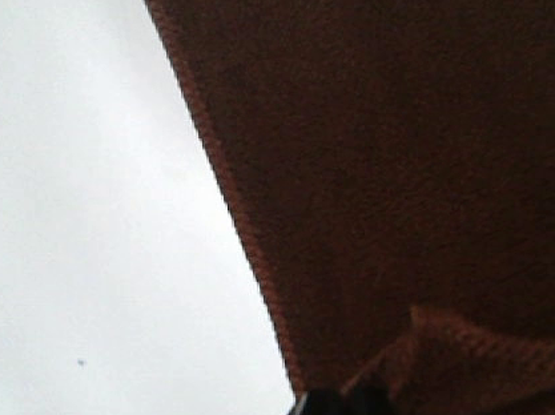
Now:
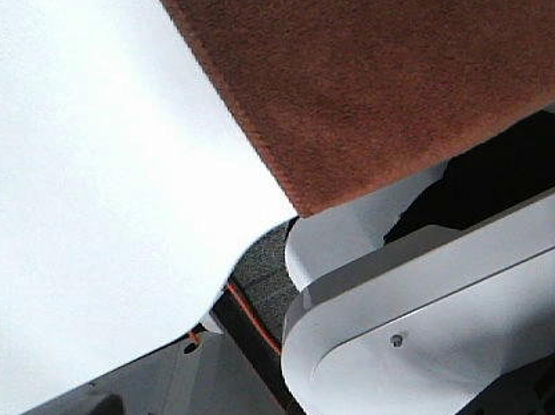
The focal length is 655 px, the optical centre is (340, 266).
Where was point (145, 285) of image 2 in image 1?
[233, 407]
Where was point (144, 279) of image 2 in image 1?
[232, 402]
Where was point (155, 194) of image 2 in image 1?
[251, 332]
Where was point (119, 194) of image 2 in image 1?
[220, 331]
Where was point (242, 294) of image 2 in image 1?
hidden
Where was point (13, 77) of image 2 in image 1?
[146, 237]
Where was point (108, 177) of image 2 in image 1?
[213, 317]
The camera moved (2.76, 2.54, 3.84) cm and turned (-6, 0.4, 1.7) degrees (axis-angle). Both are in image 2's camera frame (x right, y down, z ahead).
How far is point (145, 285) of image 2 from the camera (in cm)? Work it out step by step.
Same point in image 1: (233, 407)
Lens distortion: small
Without the rotation = (233, 407) rotated by (6, -0.4, -1.7) degrees = (233, 340)
Parallax in x = 233 - 145 = 88 px
Pixels from centre = 233 - 340 = -107 px
Depth = (focal length × move right - pixels from centre × move ahead) / parallax = (655 × 2.76 - (-107) × 3.84) / 88 = (1807.8 - (-410.88)) / 88 = 2218.68 / 88 = 25.2 cm
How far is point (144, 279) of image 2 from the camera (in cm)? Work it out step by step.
Same point in image 1: (232, 402)
Lens distortion: small
Without the rotation = (232, 402) rotated by (6, -0.4, -1.7) degrees = (232, 335)
Parallax in x = 232 - 144 = 88 px
Pixels from centre = 232 - 340 = -108 px
Depth = (focal length × move right - pixels from centre × move ahead) / parallax = (655 × 2.76 - (-108) × 3.84) / 88 = (1807.8 - (-414.72)) / 88 = 2222.52 / 88 = 25.3 cm
